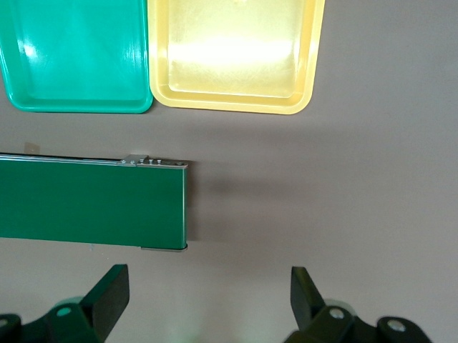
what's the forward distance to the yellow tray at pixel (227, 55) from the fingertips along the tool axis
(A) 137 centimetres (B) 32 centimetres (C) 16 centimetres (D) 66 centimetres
B
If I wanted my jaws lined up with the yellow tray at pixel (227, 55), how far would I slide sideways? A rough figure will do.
right 1 centimetre
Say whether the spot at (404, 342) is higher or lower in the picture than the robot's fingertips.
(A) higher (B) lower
B
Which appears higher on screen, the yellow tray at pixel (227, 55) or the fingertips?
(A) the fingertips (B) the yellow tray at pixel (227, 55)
B
